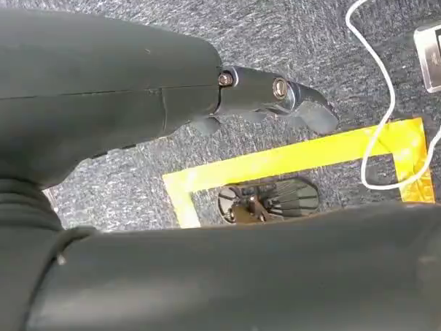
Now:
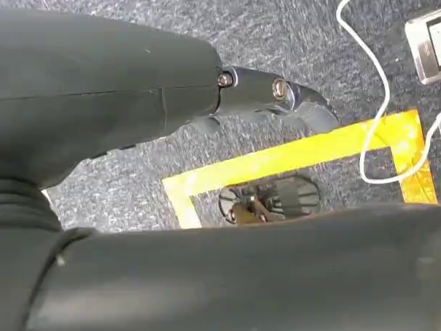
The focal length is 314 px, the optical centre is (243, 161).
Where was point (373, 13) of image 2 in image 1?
[383, 19]
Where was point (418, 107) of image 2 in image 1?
[423, 116]
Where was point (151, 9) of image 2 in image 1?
[159, 3]
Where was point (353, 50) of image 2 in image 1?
[360, 55]
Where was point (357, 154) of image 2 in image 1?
[359, 159]
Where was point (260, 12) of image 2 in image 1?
[268, 11]
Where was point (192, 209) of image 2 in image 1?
[191, 206]
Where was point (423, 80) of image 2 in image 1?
[429, 89]
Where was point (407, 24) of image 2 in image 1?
[416, 32]
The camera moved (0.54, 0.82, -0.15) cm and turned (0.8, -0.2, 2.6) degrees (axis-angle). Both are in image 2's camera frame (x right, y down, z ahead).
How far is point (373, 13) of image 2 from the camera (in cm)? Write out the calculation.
Same point in image 1: (383, 19)
Lens distortion: small
Corrected for the turn = (383, 19) rotated by (-0.8, 0.2, -2.6) degrees = (377, 18)
Shift in y = 18 - 13 = 5 px, too small to triangulate
Depth by eye ≈ 51.7 cm
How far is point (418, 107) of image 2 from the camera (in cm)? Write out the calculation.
Same point in image 1: (423, 116)
Lens distortion: small
Corrected for the turn = (423, 116) rotated by (-0.8, 0.2, -2.6) degrees = (422, 112)
Shift in y = 112 - 107 = 5 px, too small to triangulate
Depth by eye ≈ 53.7 cm
